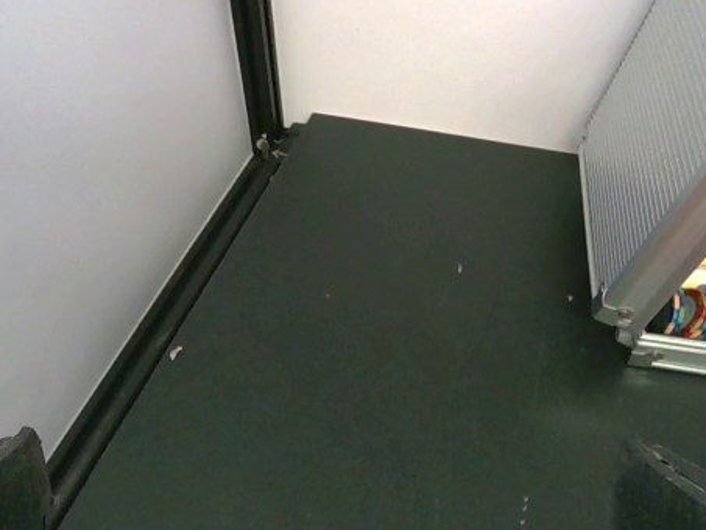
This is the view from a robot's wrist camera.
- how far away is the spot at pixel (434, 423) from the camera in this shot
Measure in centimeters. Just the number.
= 39.7
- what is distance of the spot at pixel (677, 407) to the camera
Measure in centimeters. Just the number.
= 40.4
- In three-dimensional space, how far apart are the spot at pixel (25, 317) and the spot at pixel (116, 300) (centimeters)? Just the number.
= 9.6
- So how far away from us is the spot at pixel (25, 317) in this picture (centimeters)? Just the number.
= 38.4
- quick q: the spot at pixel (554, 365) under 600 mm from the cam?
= Yes
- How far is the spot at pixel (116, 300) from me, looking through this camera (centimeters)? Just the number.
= 47.7
